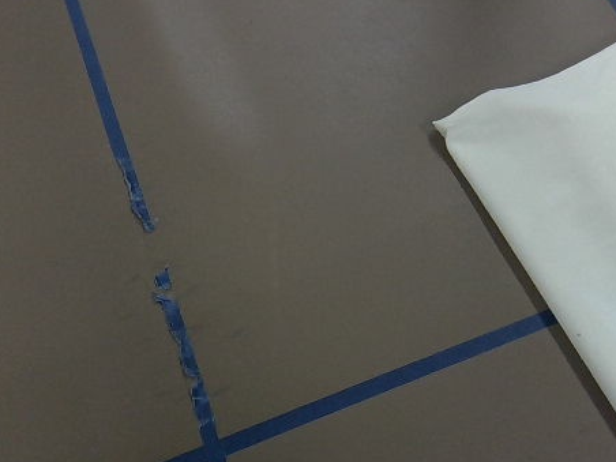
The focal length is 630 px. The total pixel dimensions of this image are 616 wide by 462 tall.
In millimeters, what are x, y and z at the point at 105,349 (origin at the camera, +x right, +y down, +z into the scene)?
(-121, 71, 379)

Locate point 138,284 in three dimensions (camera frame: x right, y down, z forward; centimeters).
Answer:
(-10.6, 3.3, 39.6)

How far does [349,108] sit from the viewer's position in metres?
0.454

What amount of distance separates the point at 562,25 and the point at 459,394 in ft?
0.988

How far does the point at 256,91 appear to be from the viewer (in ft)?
1.504

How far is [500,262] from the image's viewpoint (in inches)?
15.97

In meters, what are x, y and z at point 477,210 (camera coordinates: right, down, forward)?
(0.113, -0.014, 0.421)

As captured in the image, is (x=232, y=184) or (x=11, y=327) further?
(x=232, y=184)

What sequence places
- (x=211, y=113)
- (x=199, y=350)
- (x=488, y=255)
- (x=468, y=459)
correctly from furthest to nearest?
(x=211, y=113) → (x=488, y=255) → (x=199, y=350) → (x=468, y=459)

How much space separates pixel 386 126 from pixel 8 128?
26.1cm

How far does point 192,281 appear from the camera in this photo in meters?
0.398

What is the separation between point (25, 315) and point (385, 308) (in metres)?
0.220

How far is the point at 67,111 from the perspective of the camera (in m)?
0.448

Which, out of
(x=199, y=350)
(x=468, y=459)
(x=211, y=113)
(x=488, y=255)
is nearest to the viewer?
(x=468, y=459)

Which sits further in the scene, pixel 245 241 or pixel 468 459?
pixel 245 241

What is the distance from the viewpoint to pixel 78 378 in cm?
37.1

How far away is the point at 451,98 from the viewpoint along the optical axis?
0.459 meters

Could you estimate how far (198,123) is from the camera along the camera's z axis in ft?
1.464

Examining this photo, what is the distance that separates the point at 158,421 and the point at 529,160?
0.295 m

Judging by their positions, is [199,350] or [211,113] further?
[211,113]

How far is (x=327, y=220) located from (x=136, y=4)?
230 millimetres

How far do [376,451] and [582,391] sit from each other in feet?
0.423

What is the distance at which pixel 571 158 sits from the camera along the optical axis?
437 mm
